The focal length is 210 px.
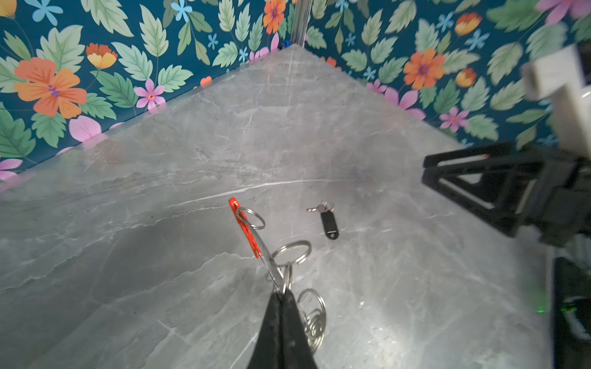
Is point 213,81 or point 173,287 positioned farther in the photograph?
point 213,81

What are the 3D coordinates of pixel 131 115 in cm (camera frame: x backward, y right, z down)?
(-40.7, -29.8, -13.3)

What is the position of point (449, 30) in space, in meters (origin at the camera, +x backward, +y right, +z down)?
(-0.446, 0.361, -0.316)

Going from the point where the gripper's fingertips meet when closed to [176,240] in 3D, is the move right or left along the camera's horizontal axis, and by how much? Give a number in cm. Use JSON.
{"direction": "left", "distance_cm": 14.9}

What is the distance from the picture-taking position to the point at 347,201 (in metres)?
0.363

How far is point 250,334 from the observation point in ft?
0.814

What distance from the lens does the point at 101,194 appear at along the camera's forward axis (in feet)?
1.008

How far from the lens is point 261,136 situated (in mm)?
411

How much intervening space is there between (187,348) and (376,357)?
22.6cm

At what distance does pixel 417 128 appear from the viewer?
0.496 meters

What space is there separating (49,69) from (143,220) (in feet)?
0.777

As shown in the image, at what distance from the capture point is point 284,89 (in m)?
0.498

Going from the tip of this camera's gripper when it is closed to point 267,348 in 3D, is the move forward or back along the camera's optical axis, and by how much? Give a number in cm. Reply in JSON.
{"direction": "back", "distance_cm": 2.8}

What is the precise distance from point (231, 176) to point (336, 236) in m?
0.198

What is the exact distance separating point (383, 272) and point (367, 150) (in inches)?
9.09

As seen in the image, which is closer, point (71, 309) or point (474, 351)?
point (71, 309)

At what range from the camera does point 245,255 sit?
0.963 feet

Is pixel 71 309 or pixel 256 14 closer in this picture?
pixel 71 309

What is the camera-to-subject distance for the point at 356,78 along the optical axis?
628 mm

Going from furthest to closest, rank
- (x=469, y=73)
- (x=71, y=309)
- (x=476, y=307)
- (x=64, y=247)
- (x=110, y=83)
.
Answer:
1. (x=469, y=73)
2. (x=110, y=83)
3. (x=476, y=307)
4. (x=64, y=247)
5. (x=71, y=309)

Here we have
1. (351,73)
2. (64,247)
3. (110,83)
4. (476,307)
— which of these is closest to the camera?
(64,247)

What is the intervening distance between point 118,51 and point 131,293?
0.350 meters

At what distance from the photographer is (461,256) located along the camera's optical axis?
341 mm

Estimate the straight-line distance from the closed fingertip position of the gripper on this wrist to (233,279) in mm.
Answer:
204

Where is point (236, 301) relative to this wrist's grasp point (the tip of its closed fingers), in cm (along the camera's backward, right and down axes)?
(-16.9, -5.8, 8.6)

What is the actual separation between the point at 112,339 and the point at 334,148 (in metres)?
0.422

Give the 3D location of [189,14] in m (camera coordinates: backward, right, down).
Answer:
(-0.387, -0.175, -0.303)
